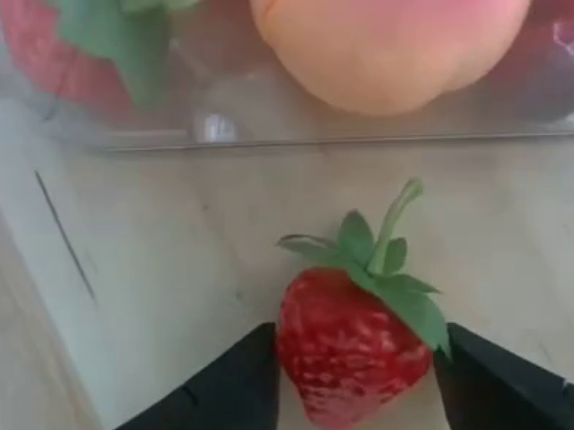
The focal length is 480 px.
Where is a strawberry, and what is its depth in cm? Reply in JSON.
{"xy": [361, 320], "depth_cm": 8.9}
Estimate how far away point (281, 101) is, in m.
0.113
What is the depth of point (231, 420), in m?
0.065
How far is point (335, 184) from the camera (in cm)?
11.1
